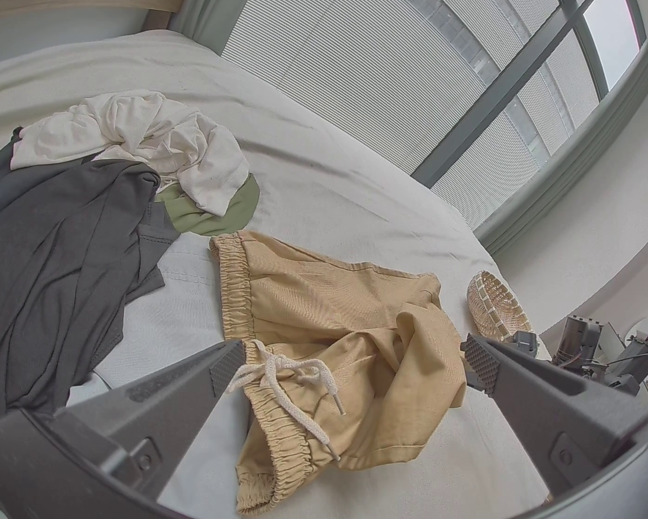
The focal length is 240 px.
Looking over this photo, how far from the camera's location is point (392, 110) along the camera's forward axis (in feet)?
3.669

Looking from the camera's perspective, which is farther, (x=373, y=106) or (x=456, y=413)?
(x=373, y=106)

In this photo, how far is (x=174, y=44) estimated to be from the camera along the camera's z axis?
56.6cm

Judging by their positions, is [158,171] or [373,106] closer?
[158,171]

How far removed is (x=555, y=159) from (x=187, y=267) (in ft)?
7.037

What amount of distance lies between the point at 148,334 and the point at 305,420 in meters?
0.137

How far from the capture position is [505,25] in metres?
0.715

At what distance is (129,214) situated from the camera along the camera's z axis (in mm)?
206

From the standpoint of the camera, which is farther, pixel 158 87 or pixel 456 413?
pixel 158 87

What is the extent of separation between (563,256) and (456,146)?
1.292 meters

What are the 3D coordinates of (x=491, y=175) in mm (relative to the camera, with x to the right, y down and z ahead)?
(1161, -550, 1358)

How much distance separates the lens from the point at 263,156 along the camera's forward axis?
464mm

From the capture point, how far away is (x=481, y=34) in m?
0.780

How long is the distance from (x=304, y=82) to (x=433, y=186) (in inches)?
39.35

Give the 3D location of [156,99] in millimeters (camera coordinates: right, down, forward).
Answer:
(-238, -207, 250)

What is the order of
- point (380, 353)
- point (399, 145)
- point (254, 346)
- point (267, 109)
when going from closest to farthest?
point (254, 346)
point (380, 353)
point (267, 109)
point (399, 145)

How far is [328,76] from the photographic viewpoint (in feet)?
3.167

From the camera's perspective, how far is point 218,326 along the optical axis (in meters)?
0.224

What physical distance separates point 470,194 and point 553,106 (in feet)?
2.899

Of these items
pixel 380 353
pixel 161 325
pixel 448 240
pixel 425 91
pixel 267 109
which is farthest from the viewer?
pixel 425 91

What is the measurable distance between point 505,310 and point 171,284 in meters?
0.828

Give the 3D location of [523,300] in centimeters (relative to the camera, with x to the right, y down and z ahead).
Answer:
(160.3, 39.3, 158.1)

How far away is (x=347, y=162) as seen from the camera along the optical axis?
0.736m
